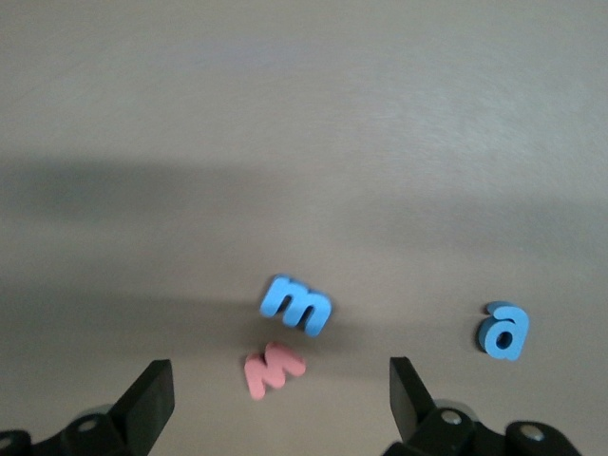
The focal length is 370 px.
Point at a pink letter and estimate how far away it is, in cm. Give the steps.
Position in the image: (273, 369)
Edge pixels: (247, 382), (295, 353)
Size in pixels = √((295 - 247)² + (382 - 353)²) = 56 px
True size ≈ 3.3 cm
Distance = focal length · true size / size in pixels = 370 · 3.3 / 56 = 21.8 cm
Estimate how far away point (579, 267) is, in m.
0.21
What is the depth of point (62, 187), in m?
0.20
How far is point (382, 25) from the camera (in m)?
0.19
